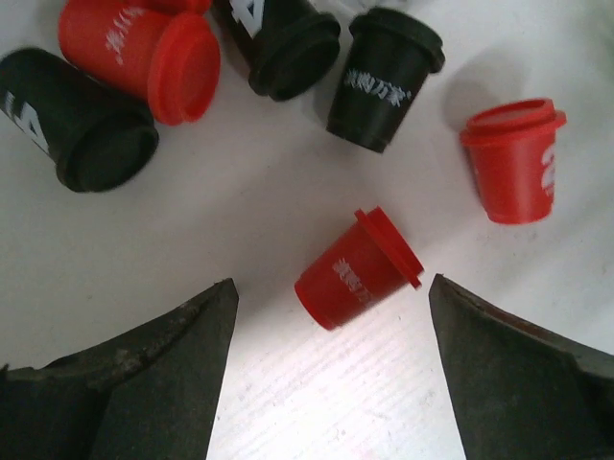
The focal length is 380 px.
### Camera distance of the surface at (x=107, y=395) in cm? Digits only.
6.0

### In this picture, how far from the camera is the surface at (x=463, y=85) in cm? Digits only.
15.6

### I'd like the distance from the camera to the surface at (x=63, y=319). Use cm. Digits only.
14.2

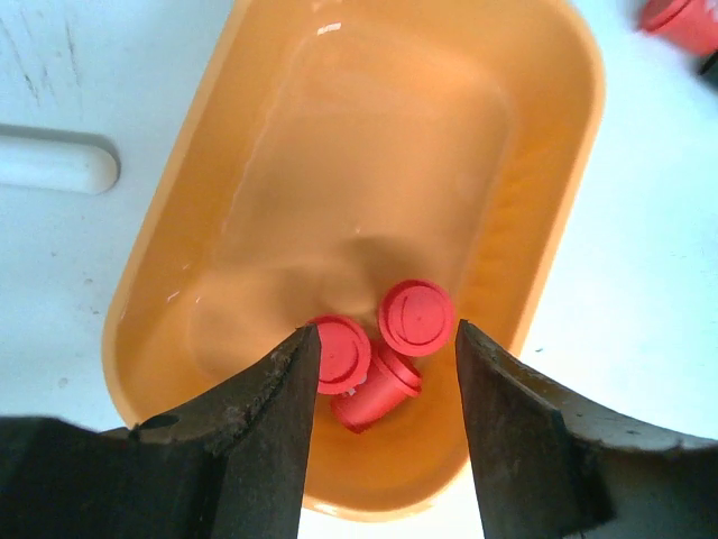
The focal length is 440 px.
### Camera distance of the surface at (x=131, y=321) in cm? Digits only.
18.0

### In this picture, how far from the camera is the surface at (x=18, y=293) in cm? Digits only.
23.1

### I'd like the distance from the camera to the surface at (x=309, y=233). Use cm. Digits only.
24.1

